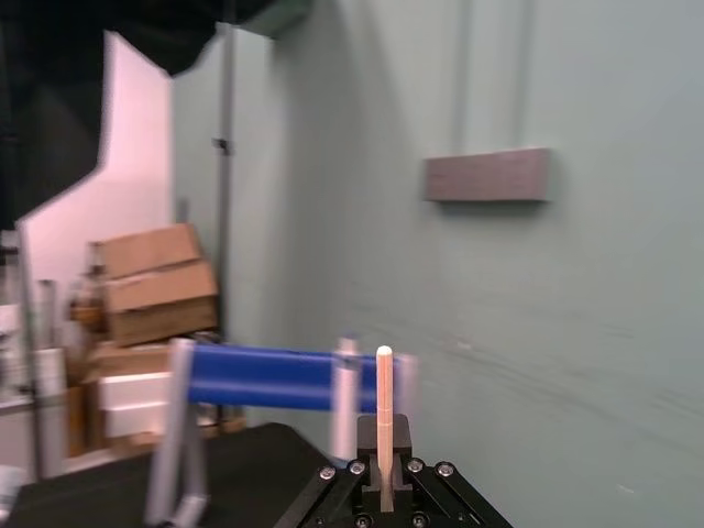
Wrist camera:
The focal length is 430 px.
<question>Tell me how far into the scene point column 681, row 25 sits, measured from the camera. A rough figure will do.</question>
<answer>0.6 m</answer>
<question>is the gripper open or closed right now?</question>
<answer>It looks closed, with a thin pale stick standing at its tip.</answer>
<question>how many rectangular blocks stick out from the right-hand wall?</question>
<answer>just one</answer>
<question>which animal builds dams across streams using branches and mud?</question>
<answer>Beavers build dams out of branches and mud.</answer>
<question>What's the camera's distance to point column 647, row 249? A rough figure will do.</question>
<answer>0.6 m</answer>
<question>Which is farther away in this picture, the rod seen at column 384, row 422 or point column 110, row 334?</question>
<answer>Point column 110, row 334</answer>
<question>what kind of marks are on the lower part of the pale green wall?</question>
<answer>faint scuffs and streaks</answer>
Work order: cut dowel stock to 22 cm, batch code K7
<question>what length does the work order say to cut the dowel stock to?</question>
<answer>The work order says to cut it to 22 cm.</answer>
